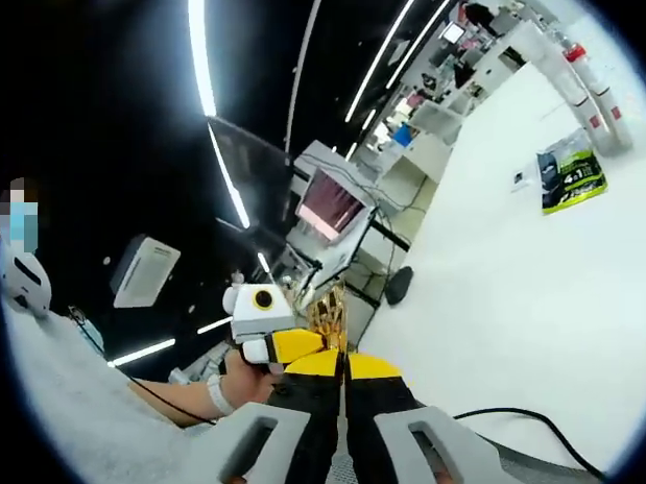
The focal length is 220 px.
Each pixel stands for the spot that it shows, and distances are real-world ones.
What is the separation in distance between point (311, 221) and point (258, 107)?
259.0cm

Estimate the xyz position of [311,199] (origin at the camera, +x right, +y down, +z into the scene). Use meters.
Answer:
(-0.046, -0.168, 0.867)

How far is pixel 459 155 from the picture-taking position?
619mm

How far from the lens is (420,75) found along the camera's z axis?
157.24 inches

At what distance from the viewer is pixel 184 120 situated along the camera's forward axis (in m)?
1.649

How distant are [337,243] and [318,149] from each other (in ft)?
14.205

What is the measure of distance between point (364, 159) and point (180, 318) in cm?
565.0

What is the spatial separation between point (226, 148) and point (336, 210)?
0.478 m

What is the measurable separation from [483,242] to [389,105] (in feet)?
19.925

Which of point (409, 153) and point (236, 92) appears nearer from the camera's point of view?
point (236, 92)

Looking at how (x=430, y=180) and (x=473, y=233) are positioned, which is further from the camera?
(x=430, y=180)

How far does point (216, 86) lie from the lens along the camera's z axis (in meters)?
1.735

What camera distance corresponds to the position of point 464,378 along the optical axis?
6.70 inches

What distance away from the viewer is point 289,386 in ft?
0.227

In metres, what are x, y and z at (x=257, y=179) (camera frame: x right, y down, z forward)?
(-0.262, -0.246, 0.825)

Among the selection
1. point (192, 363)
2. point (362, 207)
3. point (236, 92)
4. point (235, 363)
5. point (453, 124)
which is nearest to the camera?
point (235, 363)

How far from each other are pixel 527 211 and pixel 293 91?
11.642ft

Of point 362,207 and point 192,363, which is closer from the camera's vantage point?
point 362,207

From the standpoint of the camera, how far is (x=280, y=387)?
67 mm

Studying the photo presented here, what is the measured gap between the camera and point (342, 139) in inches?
209.04

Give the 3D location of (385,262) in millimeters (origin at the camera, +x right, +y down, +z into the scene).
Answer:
(577, 187, 1976)

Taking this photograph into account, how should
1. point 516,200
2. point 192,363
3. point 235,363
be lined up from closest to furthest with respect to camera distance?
point 235,363 < point 516,200 < point 192,363

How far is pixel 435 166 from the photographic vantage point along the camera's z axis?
2.443 meters
